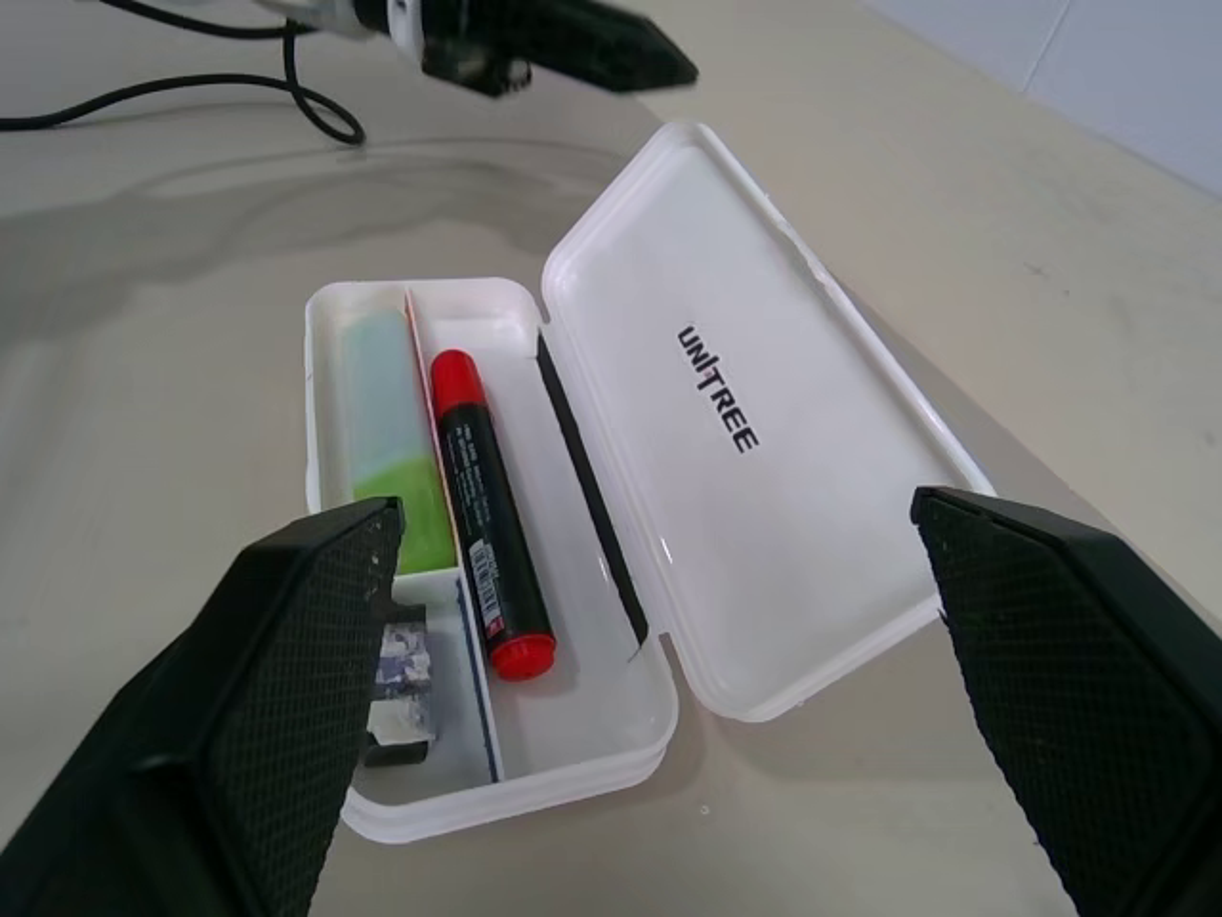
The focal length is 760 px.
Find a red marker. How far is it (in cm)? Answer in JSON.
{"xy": [489, 518], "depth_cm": 23.4}
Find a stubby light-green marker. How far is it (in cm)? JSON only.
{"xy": [386, 449], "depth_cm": 24.7}
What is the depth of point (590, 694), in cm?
21.4
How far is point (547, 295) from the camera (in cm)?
28.9
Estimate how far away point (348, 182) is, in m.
0.357
